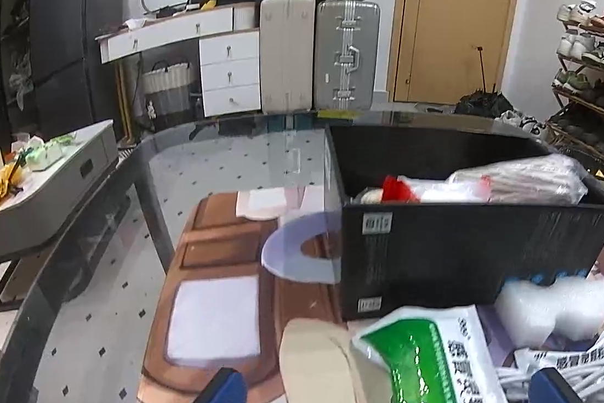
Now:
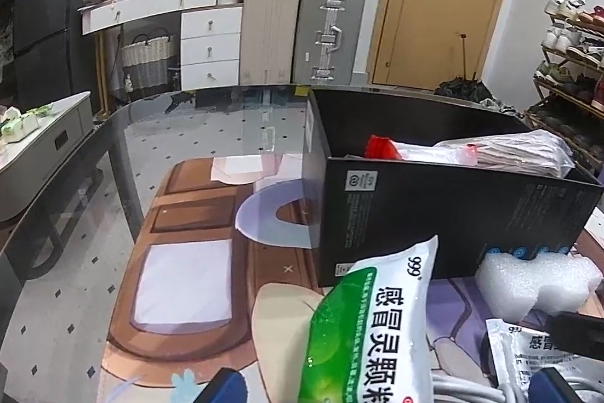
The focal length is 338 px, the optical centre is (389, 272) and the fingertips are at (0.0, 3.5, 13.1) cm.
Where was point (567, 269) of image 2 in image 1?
[584, 293]
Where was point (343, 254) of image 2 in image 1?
[365, 290]
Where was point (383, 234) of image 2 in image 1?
[402, 271]
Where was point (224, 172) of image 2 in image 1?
[248, 208]
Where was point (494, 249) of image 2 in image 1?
[512, 277]
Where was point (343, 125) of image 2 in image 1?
[359, 163]
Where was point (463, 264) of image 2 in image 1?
[483, 292]
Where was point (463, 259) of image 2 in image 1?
[483, 287]
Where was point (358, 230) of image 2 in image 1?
[377, 268]
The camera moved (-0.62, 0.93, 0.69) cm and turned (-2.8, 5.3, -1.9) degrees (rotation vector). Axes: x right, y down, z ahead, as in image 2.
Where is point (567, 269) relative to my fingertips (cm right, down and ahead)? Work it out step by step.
In image 1: (584, 293)
Lens distortion: too large to triangulate
Depth by eye ≈ 19.5 cm
Right of the camera ≈ 11.4 cm
Down from the camera ≈ -0.2 cm
From the fingertips = (right, down, depth) − fingertips = (11.4, -0.2, 19.5) − (0.0, 3.5, 13.1) = (11.4, -3.7, 6.4) cm
Would closing now pinch that exact spot? no
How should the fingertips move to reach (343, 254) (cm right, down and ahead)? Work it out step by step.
In image 1: (365, 290)
Lens distortion: small
With the camera's turn undone = (365, 290) rotated by (2.8, -5.3, 1.9) degrees = (333, 272)
Disparity in y = 272 − 254 = 18 px
Pixels from centre = 272 − 272 = 0 px
Depth = (focal length × move down − pixels from centre × move ahead) ÷ disparity = (338 × 0.93 − 0 × 0.69) ÷ 18 = (314.34 − 0) ÷ 18 = 314.34 ÷ 18 = 17.5 cm
Right of the camera = (x − centre x) × depth ÷ focal length = (343 − 389) × 17.5 ÷ 338 = -2.4 cm
Down from the camera = (y − centre y) × depth ÷ focal length = (254 − 272) × 17.5 ÷ 338 = -0.9 cm
From the fingertips = (right, down, depth) − fingertips = (-2.4, -0.9, 17.5) − (0.0, 3.5, 13.1) = (-2.4, -4.4, 4.4) cm
Would closing now pinch that exact spot? no
